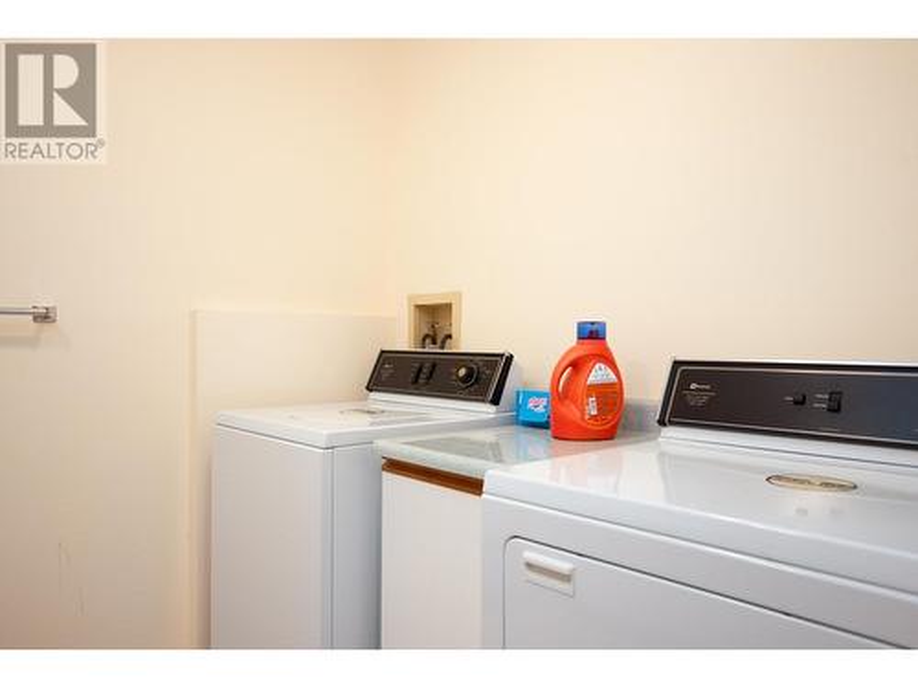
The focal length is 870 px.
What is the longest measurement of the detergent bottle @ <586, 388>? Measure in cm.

27.6 cm.

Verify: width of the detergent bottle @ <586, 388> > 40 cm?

no

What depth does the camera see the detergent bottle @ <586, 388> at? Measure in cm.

It's 203.7 cm away.

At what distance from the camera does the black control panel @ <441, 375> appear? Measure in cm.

Its depth is about 245.8 cm.

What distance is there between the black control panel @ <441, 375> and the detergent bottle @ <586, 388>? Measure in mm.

Roughly 545 mm in a straight line.

